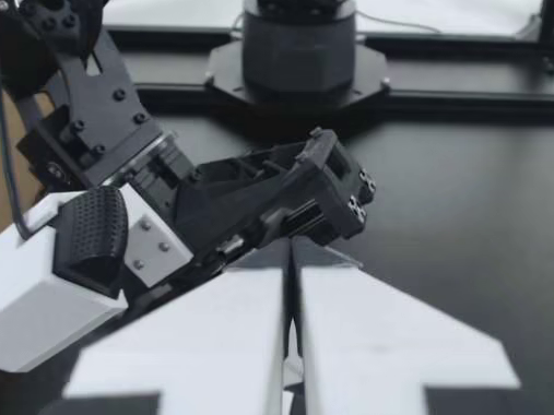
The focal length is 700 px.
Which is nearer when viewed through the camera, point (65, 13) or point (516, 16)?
point (65, 13)

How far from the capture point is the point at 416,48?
0.873 metres

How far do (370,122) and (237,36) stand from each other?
248 millimetres

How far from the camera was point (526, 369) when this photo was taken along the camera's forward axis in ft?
1.483

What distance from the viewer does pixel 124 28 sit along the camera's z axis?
88.6 centimetres

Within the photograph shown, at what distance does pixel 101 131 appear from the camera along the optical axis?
31.8 centimetres

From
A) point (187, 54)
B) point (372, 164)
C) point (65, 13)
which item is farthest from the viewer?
point (187, 54)

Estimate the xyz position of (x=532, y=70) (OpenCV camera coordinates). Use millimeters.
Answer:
(307, -165, 832)

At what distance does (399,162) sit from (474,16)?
372mm

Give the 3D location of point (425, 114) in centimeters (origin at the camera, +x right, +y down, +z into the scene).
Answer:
(15.8, -10.0, 73.9)

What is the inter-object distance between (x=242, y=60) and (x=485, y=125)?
0.269m

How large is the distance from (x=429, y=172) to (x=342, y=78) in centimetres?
15.7

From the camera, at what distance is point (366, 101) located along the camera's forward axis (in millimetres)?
731

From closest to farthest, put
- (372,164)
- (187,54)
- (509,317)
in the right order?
(509,317) < (372,164) < (187,54)

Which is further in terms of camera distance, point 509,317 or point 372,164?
point 372,164

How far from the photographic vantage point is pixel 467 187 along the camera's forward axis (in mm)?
627

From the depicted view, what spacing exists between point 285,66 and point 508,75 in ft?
0.927

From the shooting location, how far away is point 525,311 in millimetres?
496

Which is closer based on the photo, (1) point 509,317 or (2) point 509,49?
(1) point 509,317

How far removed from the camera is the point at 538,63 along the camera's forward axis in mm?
847

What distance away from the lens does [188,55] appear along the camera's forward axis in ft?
2.823

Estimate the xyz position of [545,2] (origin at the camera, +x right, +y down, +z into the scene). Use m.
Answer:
(0.330, -0.252, 0.850)

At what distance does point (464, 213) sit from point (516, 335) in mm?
144
